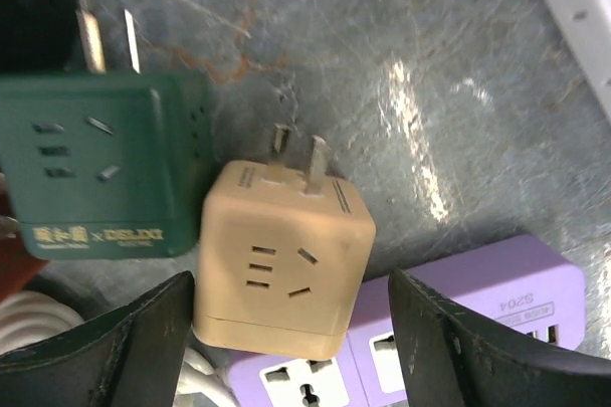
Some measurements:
Input: From the camera's view, which side of the dark green cube adapter, right or left, is farther from the gripper?
Output: left
Input: Suppose the dark green cube adapter gets flicked horizontally so it leaves the picture as soon as possible. Does it go left or right?
Output: left
Input: Setting something down next to the tan cube plug but not between the tan cube plug and the white power strip at (581,11), which side of the tan cube plug should it go, right or left?
Output: left
Input: If you listed the objects in the order a Hebrew reader scans a line, which comes last, the tan cube plug or the purple power strip at (514,280)?
Output: the tan cube plug
Input: If a horizontal line sweeps down the photo from its top edge, which would it touch first, the tan cube plug or the white power strip at (581,11)?
Output: the white power strip
Input: As the camera sees it, are both 'the gripper isn't left of the purple power strip at (514,280)' and 'the purple power strip at (514,280) isn't right of the gripper' true?
Output: no
